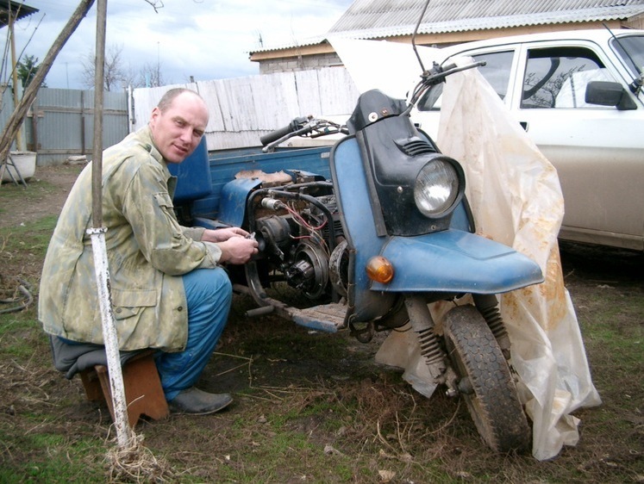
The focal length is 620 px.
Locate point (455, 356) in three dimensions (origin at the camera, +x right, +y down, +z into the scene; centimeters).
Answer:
(52, 45, 243)

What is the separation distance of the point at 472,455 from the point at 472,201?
1.19 meters

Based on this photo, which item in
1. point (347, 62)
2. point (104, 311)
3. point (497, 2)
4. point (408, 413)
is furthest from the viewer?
point (497, 2)

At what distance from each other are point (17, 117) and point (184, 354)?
221 cm

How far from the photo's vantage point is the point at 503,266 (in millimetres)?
2225

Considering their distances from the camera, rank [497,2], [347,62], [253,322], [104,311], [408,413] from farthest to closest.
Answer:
1. [497,2]
2. [347,62]
3. [253,322]
4. [408,413]
5. [104,311]

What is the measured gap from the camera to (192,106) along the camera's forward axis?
2.74 metres

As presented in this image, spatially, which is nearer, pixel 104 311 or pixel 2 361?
pixel 104 311

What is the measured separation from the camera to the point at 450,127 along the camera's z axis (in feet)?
10.1

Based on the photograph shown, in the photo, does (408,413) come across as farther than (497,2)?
No

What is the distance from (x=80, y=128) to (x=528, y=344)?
15.4 metres

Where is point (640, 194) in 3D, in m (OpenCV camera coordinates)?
(2.17, -0.33, 4.25)

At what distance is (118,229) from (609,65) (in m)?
3.65

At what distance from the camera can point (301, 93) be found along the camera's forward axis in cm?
1328

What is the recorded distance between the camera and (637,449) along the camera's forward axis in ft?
7.97

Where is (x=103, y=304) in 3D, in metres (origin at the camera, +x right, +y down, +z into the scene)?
(-0.81, 0.23, 2.31)

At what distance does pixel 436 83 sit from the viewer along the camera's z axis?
2.75 meters

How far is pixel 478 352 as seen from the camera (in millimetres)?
2246

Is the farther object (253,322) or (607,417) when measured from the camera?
(253,322)

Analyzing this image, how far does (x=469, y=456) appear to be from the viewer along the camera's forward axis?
240cm

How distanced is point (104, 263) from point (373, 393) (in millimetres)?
1350

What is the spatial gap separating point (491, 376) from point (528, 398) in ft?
1.21

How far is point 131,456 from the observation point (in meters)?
2.33
